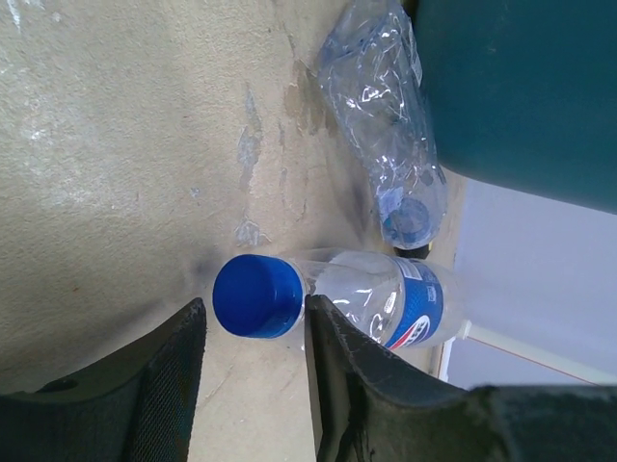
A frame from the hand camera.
If a cursor that belongs on the blue cap located at (257, 284) sat on the plastic bottle located at (368, 77) instead, which way would it be off, right or left? Right
If the robot must leave behind whichever item appears nearer the bottom of the photo, which of the blue cap located at (257, 284) or the plastic bottle located at (368, 77) does it take? The plastic bottle
